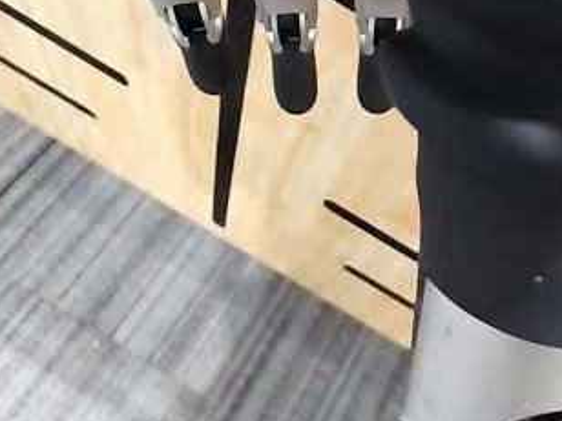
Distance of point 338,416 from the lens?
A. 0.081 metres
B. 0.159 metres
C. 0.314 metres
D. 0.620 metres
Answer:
D. 0.620 metres
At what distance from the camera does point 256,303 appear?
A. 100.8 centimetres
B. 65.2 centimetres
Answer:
B. 65.2 centimetres
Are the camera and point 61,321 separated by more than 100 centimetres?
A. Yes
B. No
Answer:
B. No
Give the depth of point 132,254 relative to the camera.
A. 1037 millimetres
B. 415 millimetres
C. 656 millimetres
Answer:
C. 656 millimetres
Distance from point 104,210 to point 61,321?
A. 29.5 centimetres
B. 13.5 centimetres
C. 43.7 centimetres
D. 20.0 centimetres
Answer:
B. 13.5 centimetres
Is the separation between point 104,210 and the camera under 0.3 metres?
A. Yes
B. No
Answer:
B. No
